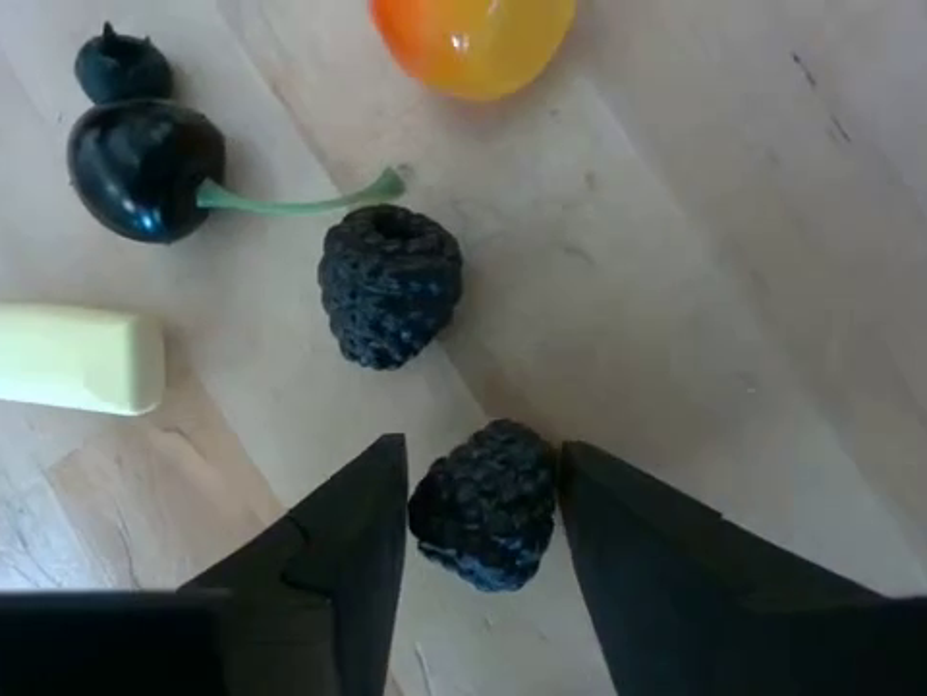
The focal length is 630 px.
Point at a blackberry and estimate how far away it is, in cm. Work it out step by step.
Pixel: (479, 507)
Endpoints: (451, 571), (535, 431)
Span in pixels = √((535 - 451)² + (571 - 431)²) = 163 px
Physical span ≈ 2.6 cm
Distance from the camera = focal length × physical span / span in pixels = 630 × 2.6 / 163 = 10.0 cm
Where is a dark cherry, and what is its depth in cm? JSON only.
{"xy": [145, 169], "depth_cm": 10.1}
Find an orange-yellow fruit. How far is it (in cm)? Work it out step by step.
Pixel: (470, 39)
Endpoints: (391, 50), (557, 50)
Span in pixels = 557 - 391 = 166 px
Physical span ≈ 2.4 cm
Distance from the camera = focal length × physical span / span in pixels = 630 × 2.4 / 166 = 9.1 cm
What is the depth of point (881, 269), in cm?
9.6
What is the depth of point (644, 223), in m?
0.102
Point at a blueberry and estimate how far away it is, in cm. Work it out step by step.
Pixel: (120, 62)
Endpoints: (73, 67), (165, 56)
Span in pixels = √((165 - 73)² + (67 - 56)²) = 93 px
Physical span ≈ 1.6 cm
Distance from the camera = focal length × physical span / span in pixels = 630 × 1.6 / 93 = 10.8 cm
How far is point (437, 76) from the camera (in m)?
0.090
